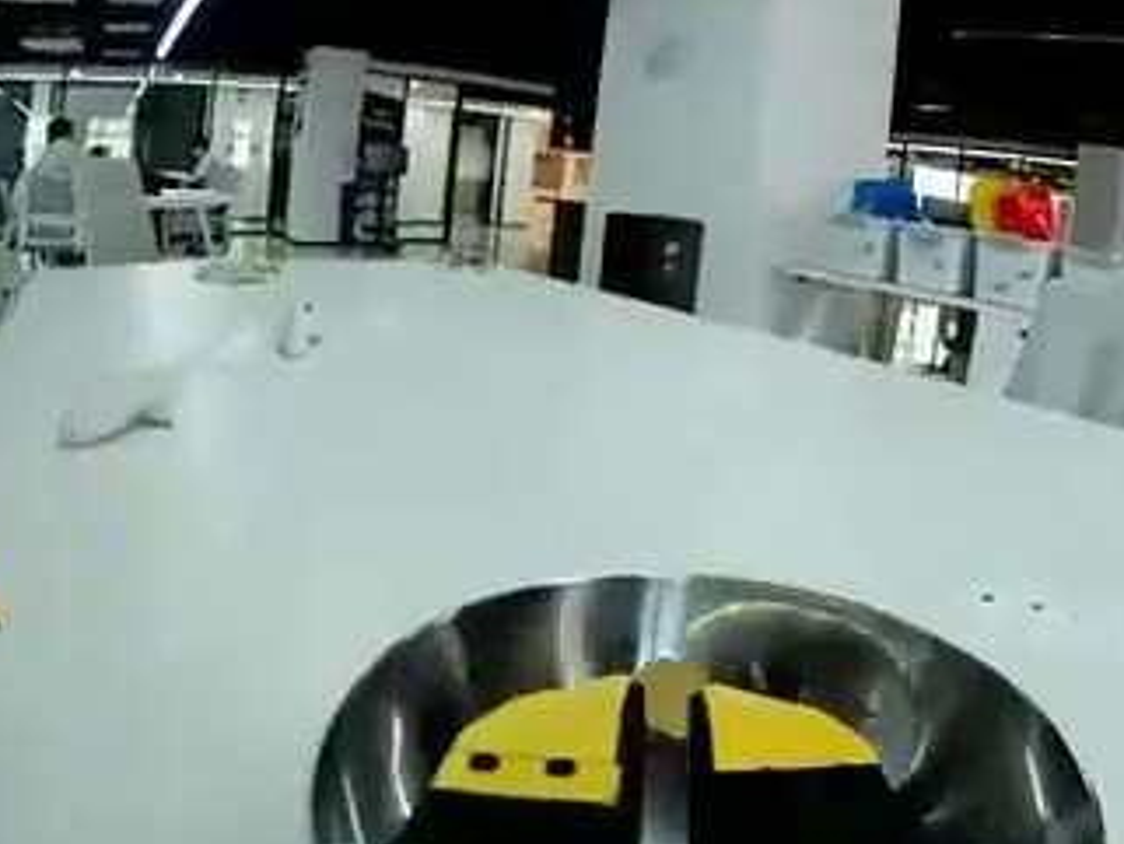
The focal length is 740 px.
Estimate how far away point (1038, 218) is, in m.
2.160
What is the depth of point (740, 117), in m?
2.952
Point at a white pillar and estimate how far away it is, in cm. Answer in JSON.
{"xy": [737, 78], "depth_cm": 296.1}
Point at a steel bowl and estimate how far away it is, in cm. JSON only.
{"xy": [982, 761], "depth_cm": 16.9}
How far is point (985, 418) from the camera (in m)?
0.867
